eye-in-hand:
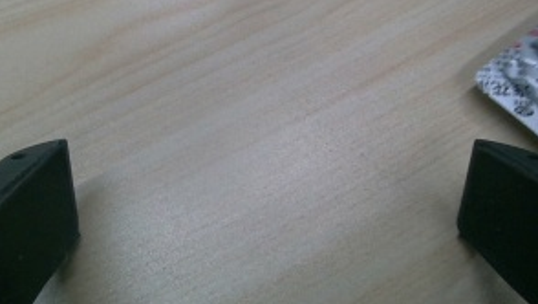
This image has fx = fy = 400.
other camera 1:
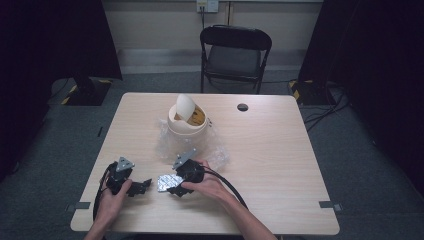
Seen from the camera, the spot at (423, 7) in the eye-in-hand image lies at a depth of 13.6 centimetres.
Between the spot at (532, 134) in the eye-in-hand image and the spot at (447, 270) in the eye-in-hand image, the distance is 4.9 centimetres.
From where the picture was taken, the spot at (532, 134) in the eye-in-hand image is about 12.0 centimetres away.
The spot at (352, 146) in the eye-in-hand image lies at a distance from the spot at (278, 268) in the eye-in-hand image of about 3.9 centimetres.
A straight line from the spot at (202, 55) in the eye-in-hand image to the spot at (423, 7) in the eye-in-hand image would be 7.6 centimetres long.
